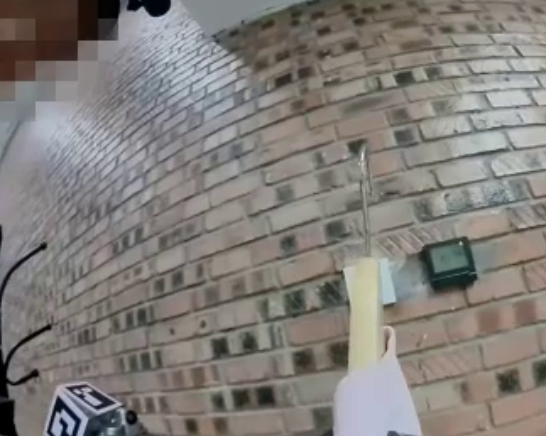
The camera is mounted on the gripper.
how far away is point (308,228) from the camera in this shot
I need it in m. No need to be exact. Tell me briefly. The range from the camera to point (308,228) is 0.56 metres.
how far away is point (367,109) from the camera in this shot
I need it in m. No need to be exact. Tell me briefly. The range from the camera to point (367,109) is 0.61 metres.
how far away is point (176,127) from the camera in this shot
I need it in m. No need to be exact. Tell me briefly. The range from the camera to point (176,127) is 0.93 metres.
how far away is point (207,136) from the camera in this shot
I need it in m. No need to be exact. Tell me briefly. The range from the camera to point (207,136) is 0.83 metres.
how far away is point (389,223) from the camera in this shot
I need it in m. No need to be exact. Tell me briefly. The range from the camera to point (389,223) is 0.48 metres.
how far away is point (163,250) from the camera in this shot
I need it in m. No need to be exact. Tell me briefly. The range from the camera to point (163,250) is 0.76 metres.
